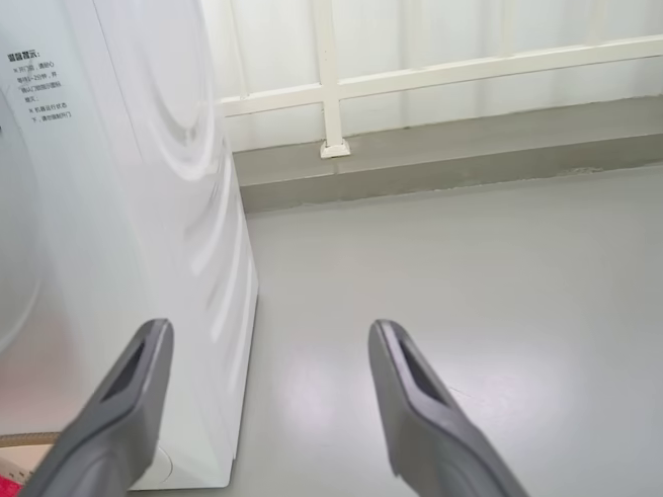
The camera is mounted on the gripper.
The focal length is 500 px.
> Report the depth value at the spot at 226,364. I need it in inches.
About 24.0 inches from the camera.
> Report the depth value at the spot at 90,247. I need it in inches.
About 14.8 inches from the camera.
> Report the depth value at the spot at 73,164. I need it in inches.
About 13.4 inches from the camera.
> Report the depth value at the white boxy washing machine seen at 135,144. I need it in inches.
About 15.0 inches from the camera.
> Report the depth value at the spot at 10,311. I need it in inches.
About 16.5 inches from the camera.
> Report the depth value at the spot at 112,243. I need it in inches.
About 14.8 inches from the camera.
